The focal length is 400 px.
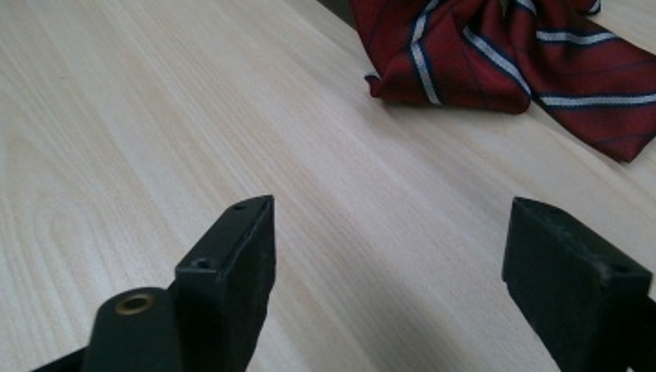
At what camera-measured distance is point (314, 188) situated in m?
0.16

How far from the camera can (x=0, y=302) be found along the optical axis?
0.16 meters

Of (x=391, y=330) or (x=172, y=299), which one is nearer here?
(x=172, y=299)

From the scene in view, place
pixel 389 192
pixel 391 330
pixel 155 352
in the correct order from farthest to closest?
pixel 389 192 > pixel 391 330 > pixel 155 352

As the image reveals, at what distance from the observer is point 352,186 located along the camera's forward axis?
0.16 m

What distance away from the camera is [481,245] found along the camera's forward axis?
14.5 cm

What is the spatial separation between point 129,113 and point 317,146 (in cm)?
9.2

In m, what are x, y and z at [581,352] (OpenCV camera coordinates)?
(0.045, 0.030, 0.068)

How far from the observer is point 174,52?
20.8 cm

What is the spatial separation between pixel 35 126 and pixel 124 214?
72 mm

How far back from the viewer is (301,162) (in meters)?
0.17

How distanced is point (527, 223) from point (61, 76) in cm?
22.5

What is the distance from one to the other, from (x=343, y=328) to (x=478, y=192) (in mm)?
74

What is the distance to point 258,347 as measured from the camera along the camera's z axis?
0.455 feet

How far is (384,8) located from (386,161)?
0.06m

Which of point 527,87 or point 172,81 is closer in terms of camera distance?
point 527,87

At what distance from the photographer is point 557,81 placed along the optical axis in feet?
0.54

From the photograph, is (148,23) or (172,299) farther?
(148,23)

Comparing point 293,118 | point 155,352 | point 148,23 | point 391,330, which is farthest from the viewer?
point 148,23

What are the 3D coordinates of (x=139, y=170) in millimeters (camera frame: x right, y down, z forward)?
(-81, -7, 178)

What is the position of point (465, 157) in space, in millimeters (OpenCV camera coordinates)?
(57, -12, 163)

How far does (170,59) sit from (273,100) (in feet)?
0.20

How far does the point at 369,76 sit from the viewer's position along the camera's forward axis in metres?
0.18
